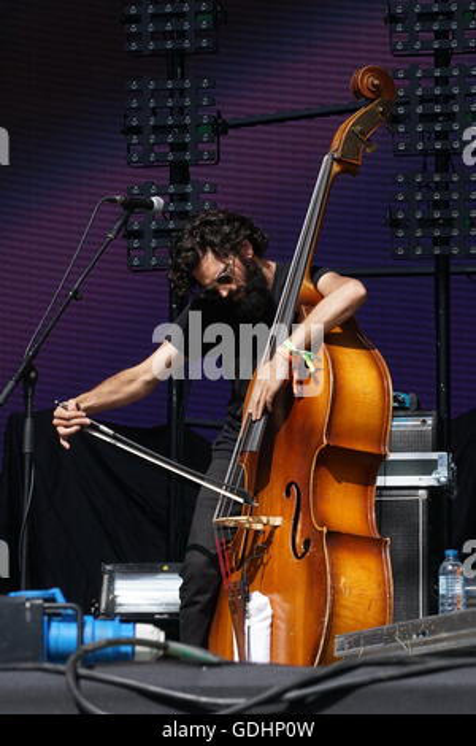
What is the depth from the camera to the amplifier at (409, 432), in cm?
678.0
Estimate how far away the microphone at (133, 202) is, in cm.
574.8
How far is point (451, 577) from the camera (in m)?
6.662
